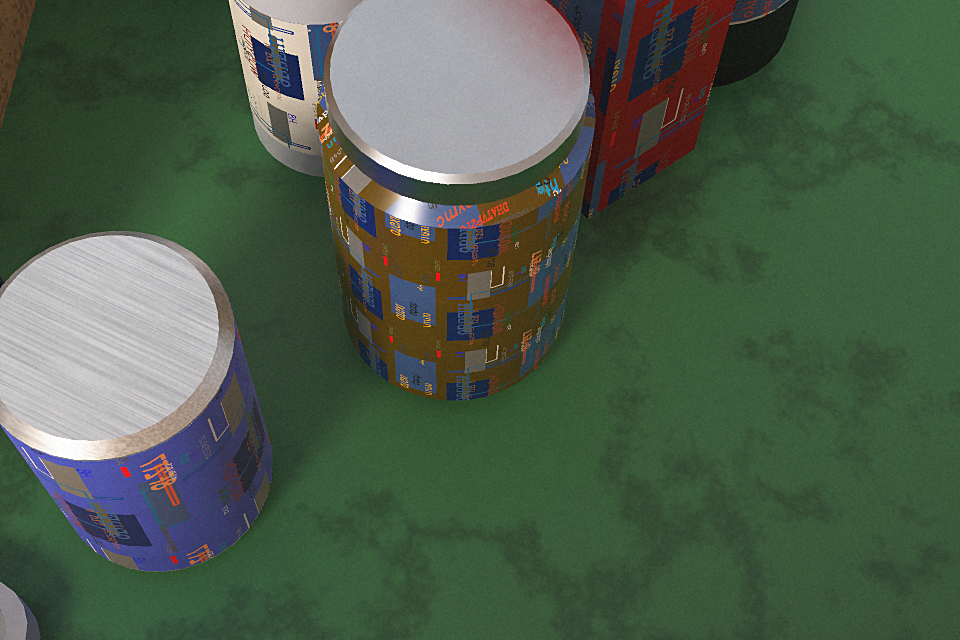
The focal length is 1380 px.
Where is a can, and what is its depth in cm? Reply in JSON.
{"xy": [134, 398], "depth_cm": 38.6}
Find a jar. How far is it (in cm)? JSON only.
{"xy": [455, 185], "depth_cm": 38.2}
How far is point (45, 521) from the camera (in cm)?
48.3
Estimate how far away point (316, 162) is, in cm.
54.4
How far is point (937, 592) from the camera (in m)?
0.48
